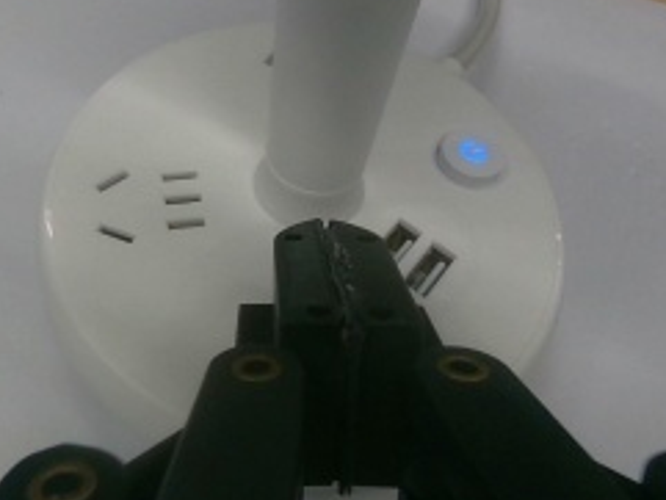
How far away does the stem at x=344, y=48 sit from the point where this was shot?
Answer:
8 centimeters.
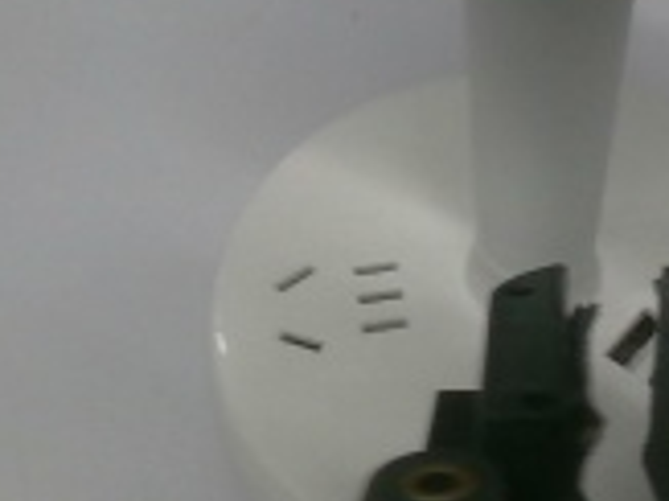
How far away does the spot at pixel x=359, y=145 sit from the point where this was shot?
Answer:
18 centimeters.
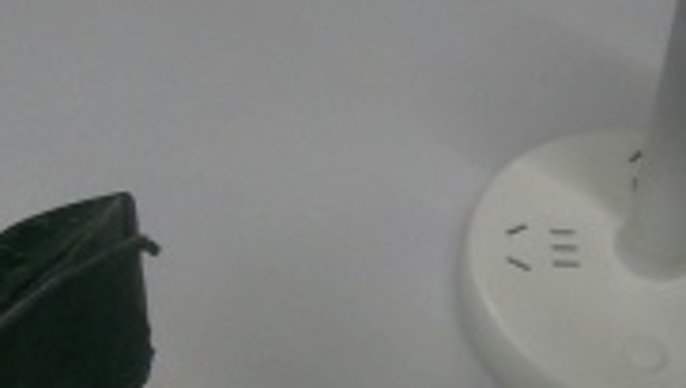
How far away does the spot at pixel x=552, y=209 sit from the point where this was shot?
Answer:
26 centimeters.
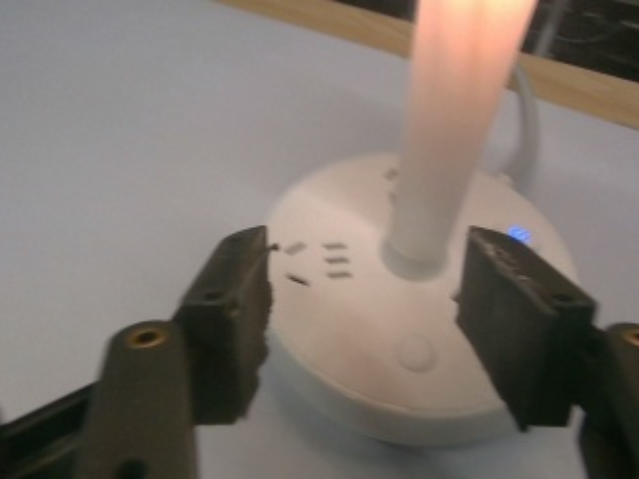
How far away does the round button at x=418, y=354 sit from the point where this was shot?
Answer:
13 centimeters.
